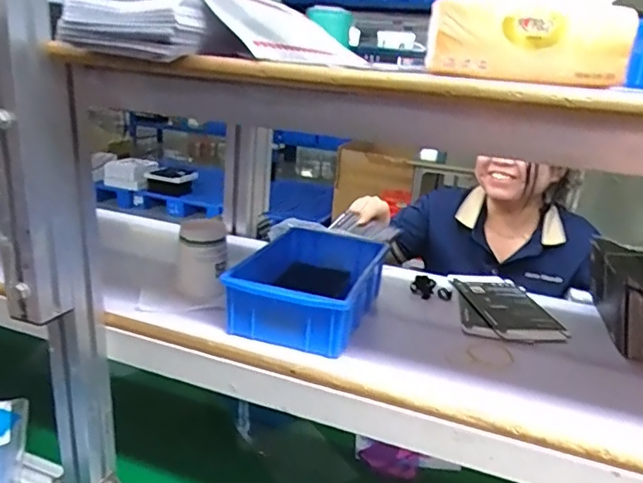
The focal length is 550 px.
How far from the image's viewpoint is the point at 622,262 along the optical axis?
1.976 ft

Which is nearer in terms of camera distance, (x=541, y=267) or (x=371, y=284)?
(x=371, y=284)

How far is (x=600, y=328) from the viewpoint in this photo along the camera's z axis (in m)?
0.624

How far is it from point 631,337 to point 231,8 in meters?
0.492

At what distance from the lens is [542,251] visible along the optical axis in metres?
1.137

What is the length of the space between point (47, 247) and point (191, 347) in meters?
0.161

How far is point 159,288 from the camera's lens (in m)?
0.653

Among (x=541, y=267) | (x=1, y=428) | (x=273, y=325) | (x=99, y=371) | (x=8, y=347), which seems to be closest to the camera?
(x=273, y=325)

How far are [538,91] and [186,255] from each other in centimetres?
41.5

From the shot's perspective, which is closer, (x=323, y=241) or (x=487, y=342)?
(x=487, y=342)

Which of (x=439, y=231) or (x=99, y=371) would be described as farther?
(x=439, y=231)

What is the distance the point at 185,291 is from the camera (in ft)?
2.120

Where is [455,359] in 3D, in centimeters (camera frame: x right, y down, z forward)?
(13.2, 11.6, 54.1)

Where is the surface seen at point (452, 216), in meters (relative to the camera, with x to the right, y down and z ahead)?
(0.282, -0.054, 1.186)

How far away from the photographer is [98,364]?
24.51 inches

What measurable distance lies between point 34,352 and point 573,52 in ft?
3.178

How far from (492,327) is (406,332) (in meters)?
0.100

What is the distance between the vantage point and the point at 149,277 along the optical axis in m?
0.657

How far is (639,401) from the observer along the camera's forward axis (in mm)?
533

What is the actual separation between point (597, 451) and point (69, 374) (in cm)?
48.3

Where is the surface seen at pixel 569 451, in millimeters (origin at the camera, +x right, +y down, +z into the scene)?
(197, 167, 438)

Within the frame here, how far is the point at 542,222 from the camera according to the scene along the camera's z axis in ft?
3.711

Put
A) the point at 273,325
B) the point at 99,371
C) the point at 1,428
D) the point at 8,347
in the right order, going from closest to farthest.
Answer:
the point at 273,325, the point at 99,371, the point at 1,428, the point at 8,347
